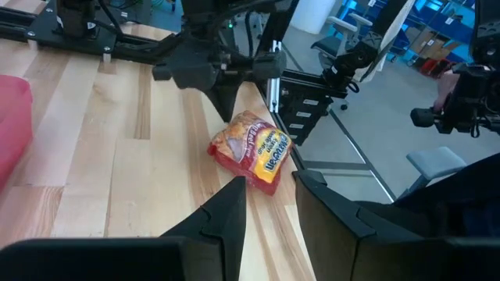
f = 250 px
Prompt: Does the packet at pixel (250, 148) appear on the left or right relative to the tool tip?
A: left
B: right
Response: A

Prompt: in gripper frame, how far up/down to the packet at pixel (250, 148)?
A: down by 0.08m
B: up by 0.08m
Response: A

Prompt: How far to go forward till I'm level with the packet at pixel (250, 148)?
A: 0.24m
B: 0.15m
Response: A

